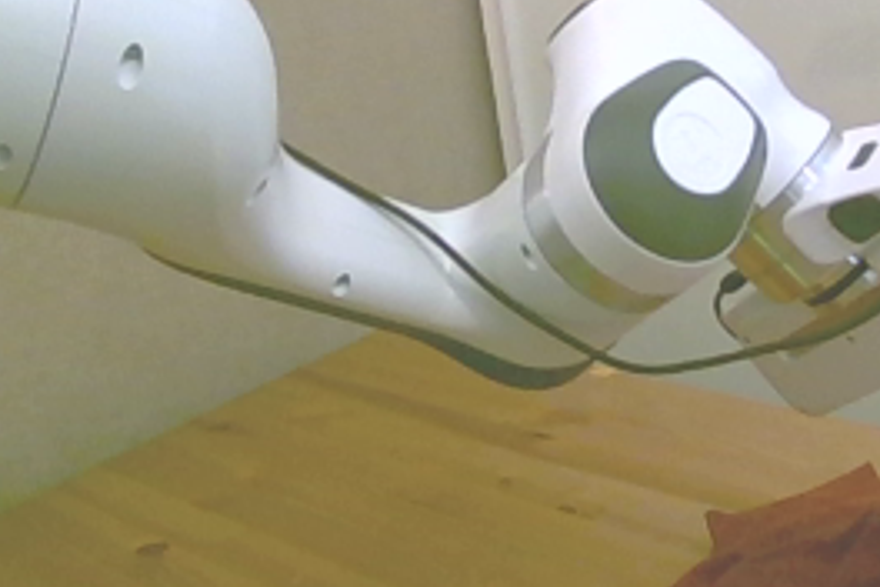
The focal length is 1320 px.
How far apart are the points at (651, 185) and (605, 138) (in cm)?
2.8
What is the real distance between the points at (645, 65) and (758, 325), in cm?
18.7
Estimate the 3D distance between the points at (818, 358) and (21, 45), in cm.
44.0
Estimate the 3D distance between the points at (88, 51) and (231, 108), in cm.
5.4
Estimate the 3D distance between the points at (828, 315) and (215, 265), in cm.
31.7
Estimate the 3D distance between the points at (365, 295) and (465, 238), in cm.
5.9
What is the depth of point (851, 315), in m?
0.680
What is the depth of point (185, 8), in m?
0.455
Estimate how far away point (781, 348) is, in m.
0.724
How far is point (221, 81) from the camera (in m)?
0.461
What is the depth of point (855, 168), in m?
0.627
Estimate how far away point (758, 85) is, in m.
0.635
